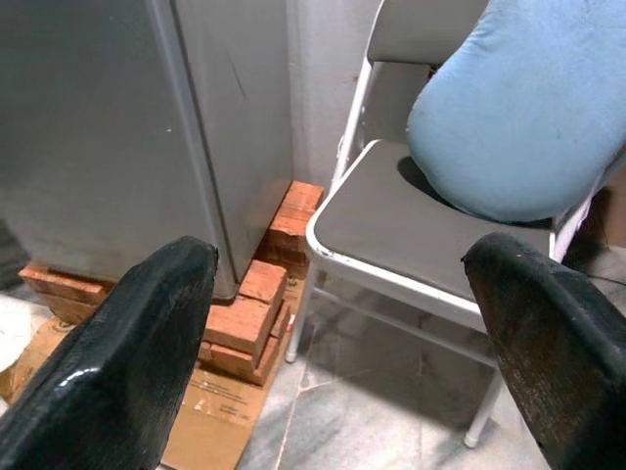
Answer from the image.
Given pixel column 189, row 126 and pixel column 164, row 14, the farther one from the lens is pixel column 189, row 126.
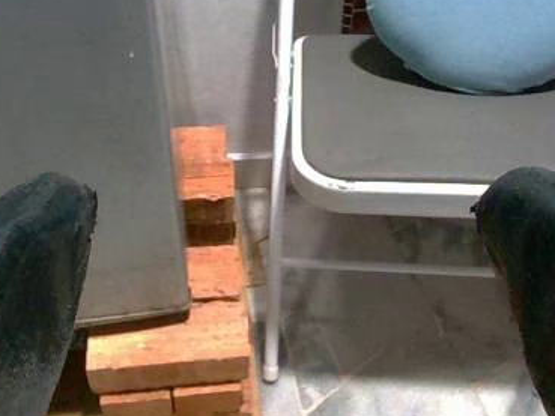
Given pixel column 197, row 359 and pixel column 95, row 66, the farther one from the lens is pixel column 197, row 359.
